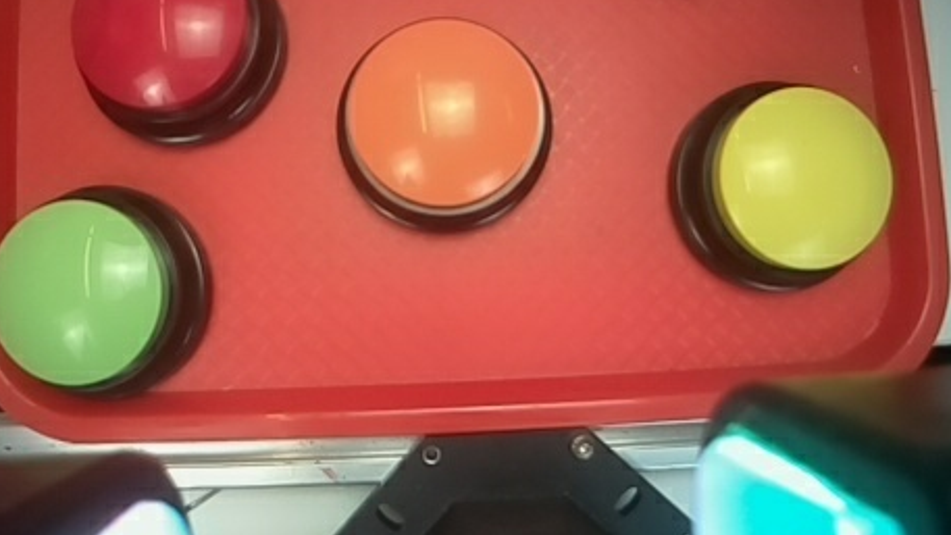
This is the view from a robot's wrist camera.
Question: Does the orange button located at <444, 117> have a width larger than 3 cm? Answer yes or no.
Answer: Yes

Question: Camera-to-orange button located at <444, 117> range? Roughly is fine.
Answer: Looks like 26 cm.

